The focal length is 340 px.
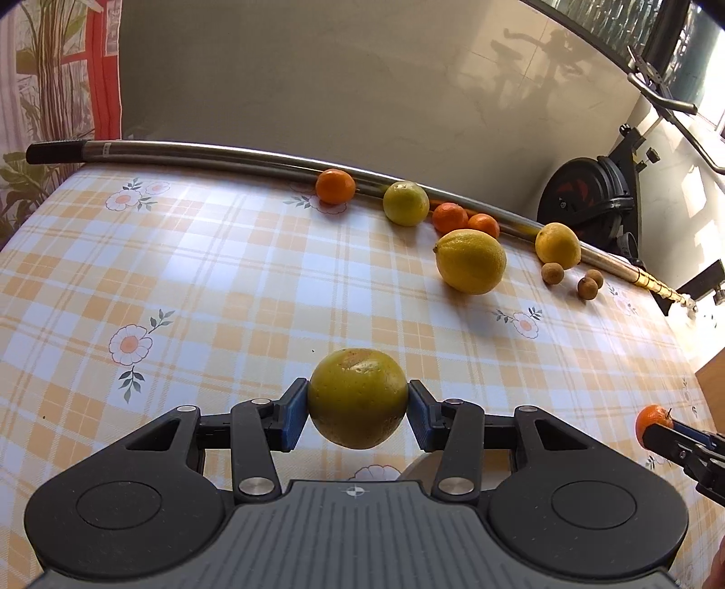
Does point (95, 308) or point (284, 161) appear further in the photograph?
point (284, 161)

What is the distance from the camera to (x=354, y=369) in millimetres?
121

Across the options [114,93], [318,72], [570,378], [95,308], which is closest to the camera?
[95,308]

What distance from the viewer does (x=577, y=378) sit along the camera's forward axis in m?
0.250

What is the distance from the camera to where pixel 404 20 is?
815mm

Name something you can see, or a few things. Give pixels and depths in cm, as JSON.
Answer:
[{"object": "green citrus", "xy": [357, 398], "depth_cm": 11.8}]

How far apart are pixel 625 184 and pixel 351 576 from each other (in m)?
1.235

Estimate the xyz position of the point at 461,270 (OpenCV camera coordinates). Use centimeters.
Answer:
(8.1, -2.8, 25.5)

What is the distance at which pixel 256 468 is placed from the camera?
0.066m

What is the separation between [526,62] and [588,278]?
1055mm

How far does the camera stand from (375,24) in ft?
2.762

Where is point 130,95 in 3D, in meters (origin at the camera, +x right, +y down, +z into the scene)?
(-0.927, -0.860, 0.946)

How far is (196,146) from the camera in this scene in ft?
0.988

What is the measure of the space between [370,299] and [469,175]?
1.217 meters

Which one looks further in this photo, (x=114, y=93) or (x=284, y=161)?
(x=114, y=93)

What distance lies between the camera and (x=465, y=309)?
0.880 feet

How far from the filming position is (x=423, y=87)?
3.228ft

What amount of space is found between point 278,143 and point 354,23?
559 mm
